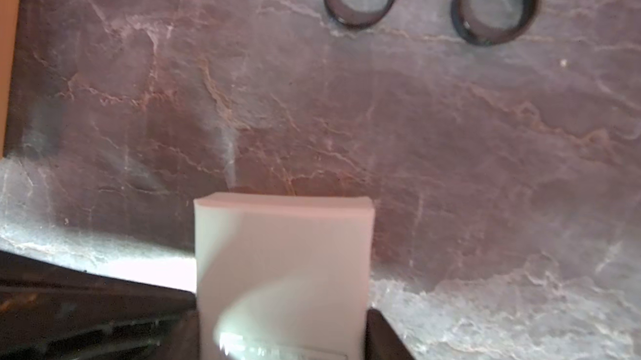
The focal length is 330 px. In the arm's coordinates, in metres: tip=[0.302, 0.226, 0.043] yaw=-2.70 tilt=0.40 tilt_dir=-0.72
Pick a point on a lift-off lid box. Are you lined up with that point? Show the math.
Lift-off lid box: pixel (284, 245)
Where the gripper would land: (276, 333)
Offset right in the picture ≈ 0.003 m
Offset up in the picture ≈ 0.026 m
Picture right, in the arm's axes = (cos(yaw), sin(yaw)) = (cos(-2.70), sin(-2.70)) = (-0.904, -0.427)
Picture up, in the arm's axes = (-sin(yaw), cos(yaw)) = (0.427, -0.904)
Move = offset right * picture right + offset up * picture up = 0.003 * (-0.904, -0.427) + 0.026 * (0.427, -0.904) = (0.008, -0.025) m
Goal = tip + move = (0.302, 0.226) + (0.008, -0.025) = (0.310, 0.201) m
Distance to move = sqrt(0.008^2 + (-0.025)^2) = 0.026 m
Lined up (within 0.02 m)? 0.026 >= 0.02, so no
